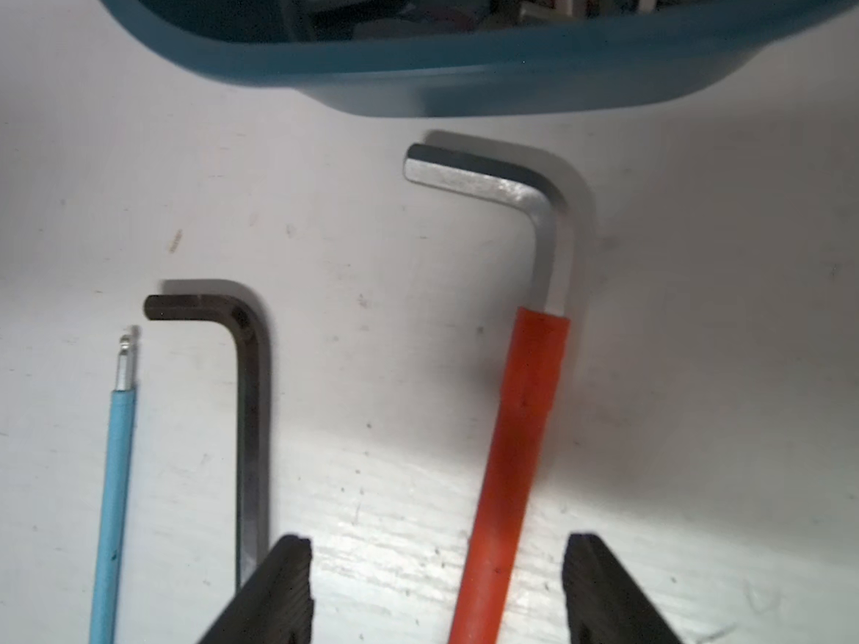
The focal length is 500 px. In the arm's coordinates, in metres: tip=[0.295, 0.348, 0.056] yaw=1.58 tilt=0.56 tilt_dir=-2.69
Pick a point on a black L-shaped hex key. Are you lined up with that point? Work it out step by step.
Black L-shaped hex key: at (228, 310)
Spot straight below the gripper: (475, 479)
Offset right in the image ≈ -0.076 m
Offset up in the image ≈ 0.043 m
Image right, in the arm's axes = (cos(yaw), sin(yaw)) = (cos(1.58), sin(1.58)) = (-0.009, 1.000)
Image up, in the arm's axes = (-sin(yaw), cos(yaw)) = (-1.000, -0.009)
Move = offset right × image right + offset up × image up = -0.076 × (-0.009, 1.000) + 0.043 × (-1.000, -0.009) = (-0.042, -0.076) m
Goal = tip + move = (0.295, 0.348) + (-0.042, -0.076) = (0.253, 0.272) m
Length of the move = √((-0.042)² + (-0.076)²) = 0.087 m
Lined up (within 0.02 m)? 0.087 ≥ 0.02, so no
